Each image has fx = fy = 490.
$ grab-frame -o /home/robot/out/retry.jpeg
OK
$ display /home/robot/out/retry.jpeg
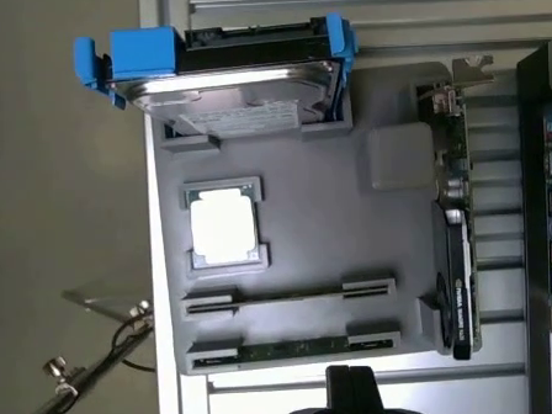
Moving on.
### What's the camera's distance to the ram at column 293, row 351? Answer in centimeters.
33.1cm

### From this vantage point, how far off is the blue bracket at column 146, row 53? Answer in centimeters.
19.6cm

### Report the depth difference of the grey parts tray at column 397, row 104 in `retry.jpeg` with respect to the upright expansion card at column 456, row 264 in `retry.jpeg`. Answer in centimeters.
7.2cm

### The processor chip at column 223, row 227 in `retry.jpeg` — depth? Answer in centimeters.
33.4cm

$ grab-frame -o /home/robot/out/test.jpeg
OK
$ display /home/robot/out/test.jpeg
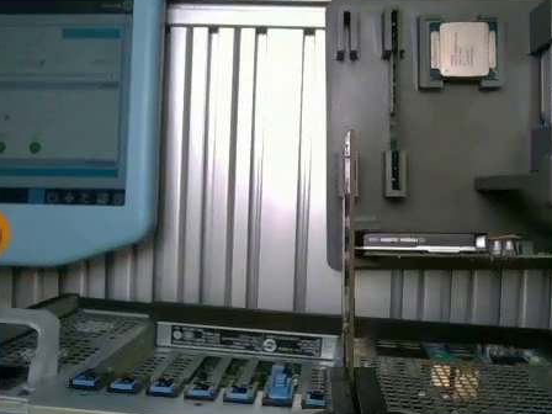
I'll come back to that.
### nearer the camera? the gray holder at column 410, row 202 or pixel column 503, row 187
pixel column 503, row 187

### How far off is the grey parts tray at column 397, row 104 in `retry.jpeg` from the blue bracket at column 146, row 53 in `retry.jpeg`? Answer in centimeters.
19.8cm

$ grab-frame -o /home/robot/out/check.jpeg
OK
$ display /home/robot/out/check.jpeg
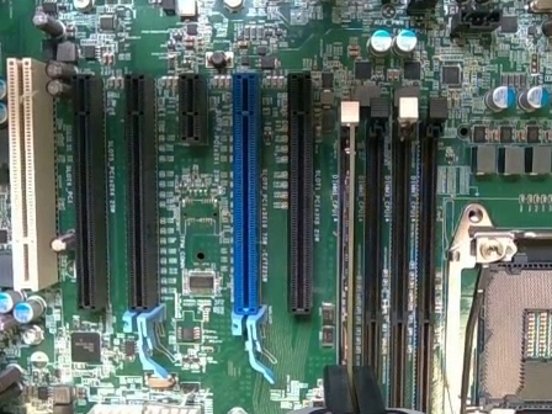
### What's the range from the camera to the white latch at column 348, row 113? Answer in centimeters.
17.4cm

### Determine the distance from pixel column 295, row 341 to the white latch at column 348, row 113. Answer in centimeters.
9.3cm

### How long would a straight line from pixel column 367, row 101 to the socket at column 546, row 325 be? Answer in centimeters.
11.3cm

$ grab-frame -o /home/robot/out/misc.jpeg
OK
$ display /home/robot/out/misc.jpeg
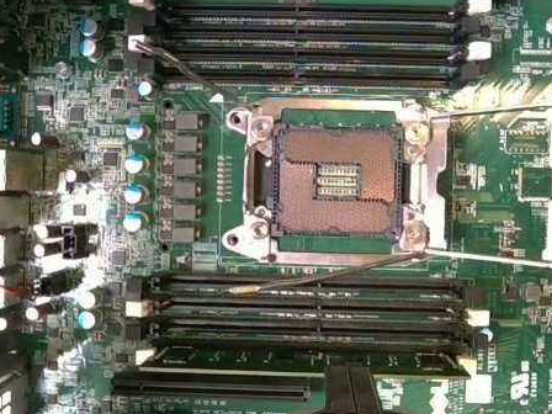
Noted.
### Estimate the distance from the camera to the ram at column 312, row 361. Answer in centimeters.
20.9cm

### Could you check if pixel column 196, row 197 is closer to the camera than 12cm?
no

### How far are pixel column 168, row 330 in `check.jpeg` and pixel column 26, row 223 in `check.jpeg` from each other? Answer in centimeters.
6.8cm

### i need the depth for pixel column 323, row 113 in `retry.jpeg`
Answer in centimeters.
28.7cm

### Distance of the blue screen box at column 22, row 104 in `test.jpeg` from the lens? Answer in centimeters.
38.2cm

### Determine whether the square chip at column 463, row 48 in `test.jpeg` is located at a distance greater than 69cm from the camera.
no

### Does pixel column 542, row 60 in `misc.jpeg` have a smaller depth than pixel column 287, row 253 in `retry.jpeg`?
yes

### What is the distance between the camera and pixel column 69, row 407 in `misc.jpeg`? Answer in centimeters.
24.0cm

